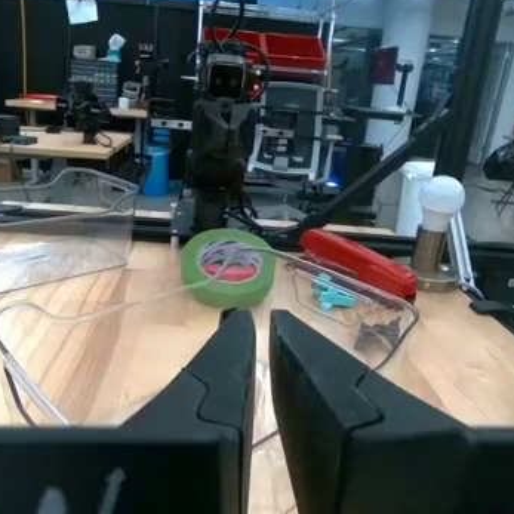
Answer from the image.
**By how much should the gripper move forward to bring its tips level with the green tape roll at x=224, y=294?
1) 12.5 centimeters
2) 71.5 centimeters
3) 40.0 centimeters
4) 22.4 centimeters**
3)

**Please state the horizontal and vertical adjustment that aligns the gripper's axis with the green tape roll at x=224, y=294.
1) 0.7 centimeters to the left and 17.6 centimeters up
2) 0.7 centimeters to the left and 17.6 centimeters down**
2)

